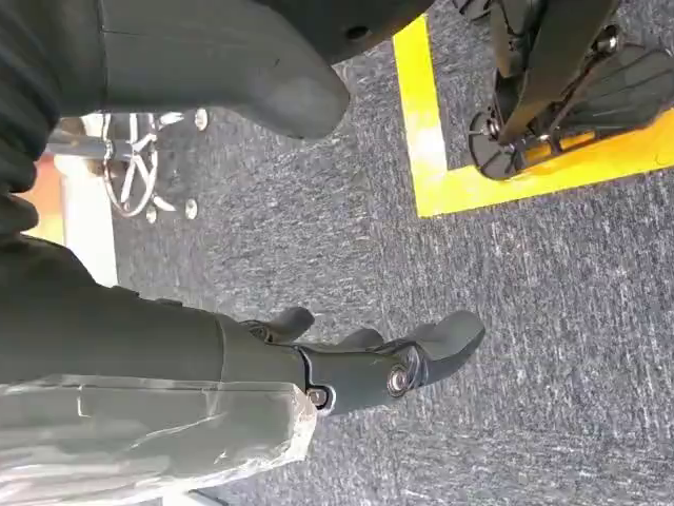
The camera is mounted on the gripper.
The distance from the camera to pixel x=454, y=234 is 67 centimeters.
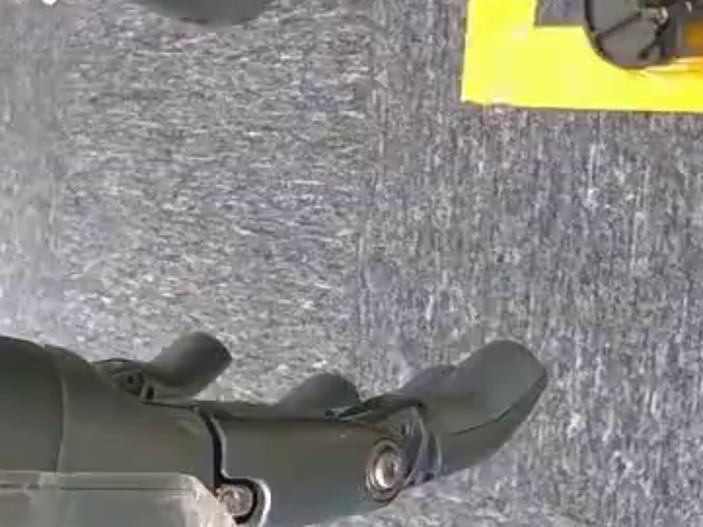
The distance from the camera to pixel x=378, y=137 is 76 centimeters.
